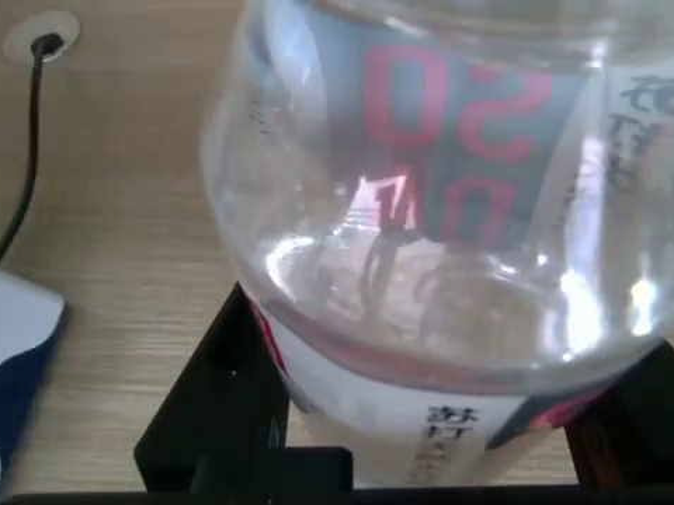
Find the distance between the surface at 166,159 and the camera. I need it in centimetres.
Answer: That's 31.5 cm.
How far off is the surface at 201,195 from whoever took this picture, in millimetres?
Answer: Roughly 298 mm.
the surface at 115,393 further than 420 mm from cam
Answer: no
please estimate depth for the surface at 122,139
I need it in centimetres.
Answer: Roughly 32.8 cm from the viewpoint.
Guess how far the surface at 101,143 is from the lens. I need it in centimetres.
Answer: Somewhere near 32.9 cm.
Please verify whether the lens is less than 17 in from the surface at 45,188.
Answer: yes
